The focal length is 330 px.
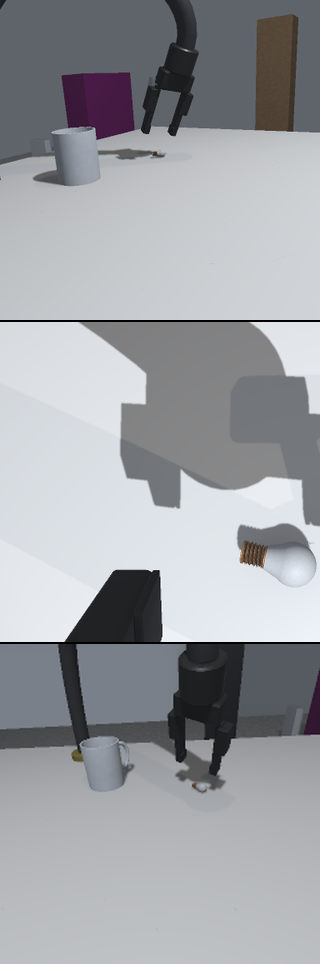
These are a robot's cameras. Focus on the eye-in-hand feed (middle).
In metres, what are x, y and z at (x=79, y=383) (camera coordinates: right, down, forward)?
(-0.051, -0.064, 0.230)

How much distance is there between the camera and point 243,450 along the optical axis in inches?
7.13

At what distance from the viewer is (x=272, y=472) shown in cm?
17.3

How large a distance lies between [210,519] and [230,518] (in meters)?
0.012

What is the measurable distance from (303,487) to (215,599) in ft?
0.249

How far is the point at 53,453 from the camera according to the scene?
229mm

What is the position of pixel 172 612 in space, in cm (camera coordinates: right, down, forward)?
(0.8, 7.1, 18.3)

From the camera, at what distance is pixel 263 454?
0.176 meters

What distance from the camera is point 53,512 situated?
0.222 metres

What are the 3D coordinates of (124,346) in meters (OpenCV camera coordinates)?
(-0.021, -0.087, 0.221)

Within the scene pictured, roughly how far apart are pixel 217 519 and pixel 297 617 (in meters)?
0.064

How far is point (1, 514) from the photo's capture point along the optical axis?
0.778ft

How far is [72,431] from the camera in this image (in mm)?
226

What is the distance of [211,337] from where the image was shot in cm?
19.9

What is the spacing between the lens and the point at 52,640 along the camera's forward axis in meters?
0.209
